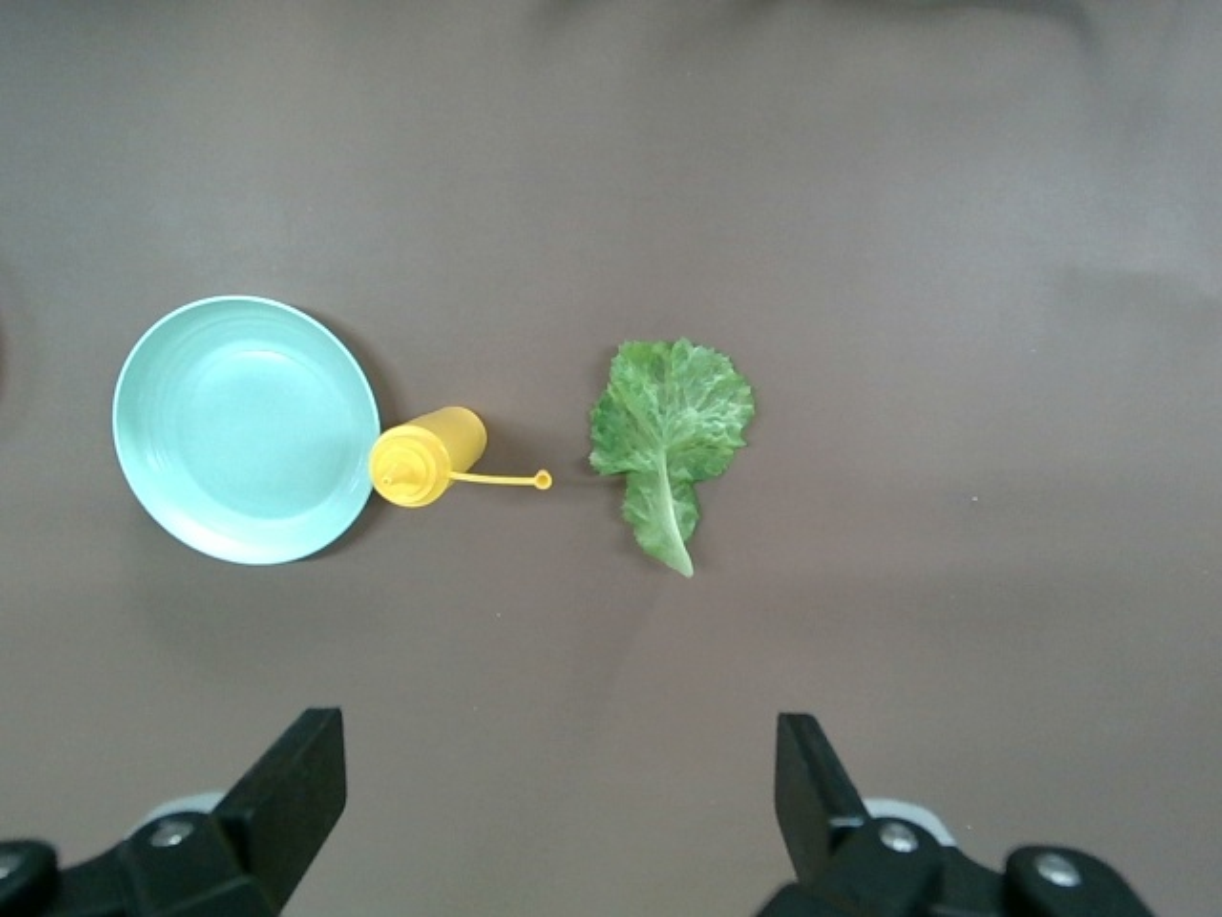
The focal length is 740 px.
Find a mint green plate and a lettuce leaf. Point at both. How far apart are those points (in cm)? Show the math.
Mint green plate: at (249, 428), depth ~ 55.9 cm
Lettuce leaf: at (673, 415), depth ~ 54.1 cm
Offset across the image ~ 32.0 cm
Depth offset = 55.9 - 54.1 = 1.8 cm
Distance = sqrt(offset across the image**2 + depth offset**2) = sqrt(32.0**2 + 1.8**2) = 32.1 cm
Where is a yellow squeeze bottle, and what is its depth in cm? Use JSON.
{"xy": [426, 453], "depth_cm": 41.4}
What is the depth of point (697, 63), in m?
0.515
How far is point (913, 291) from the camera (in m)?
0.539
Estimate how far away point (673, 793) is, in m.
0.610
